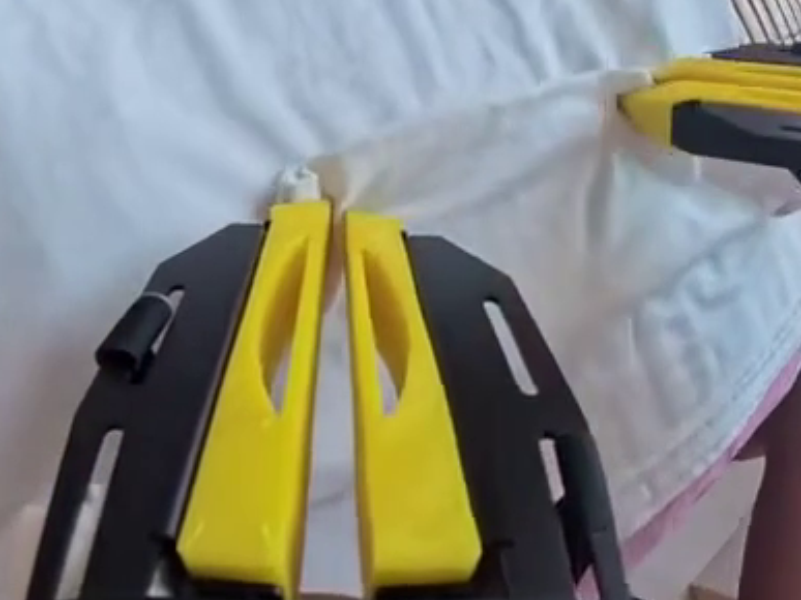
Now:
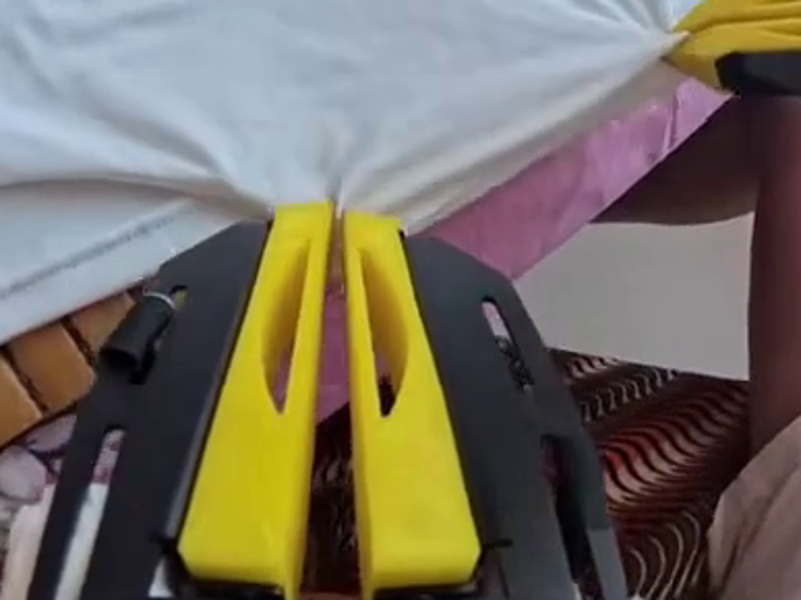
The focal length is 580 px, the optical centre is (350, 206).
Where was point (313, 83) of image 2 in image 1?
hidden
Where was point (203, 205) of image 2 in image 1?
out of view
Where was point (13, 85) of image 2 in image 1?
hidden
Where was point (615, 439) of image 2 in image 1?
out of view
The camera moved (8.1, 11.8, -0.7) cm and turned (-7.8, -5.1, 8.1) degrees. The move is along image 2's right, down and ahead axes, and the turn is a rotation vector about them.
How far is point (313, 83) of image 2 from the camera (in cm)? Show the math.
Match in image 1: hidden, so can't triangulate
Depth by eye ≈ 18.6 cm
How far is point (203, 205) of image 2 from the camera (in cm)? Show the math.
Match in image 1: out of view, so can't triangulate
Depth by eye ≈ 17.2 cm
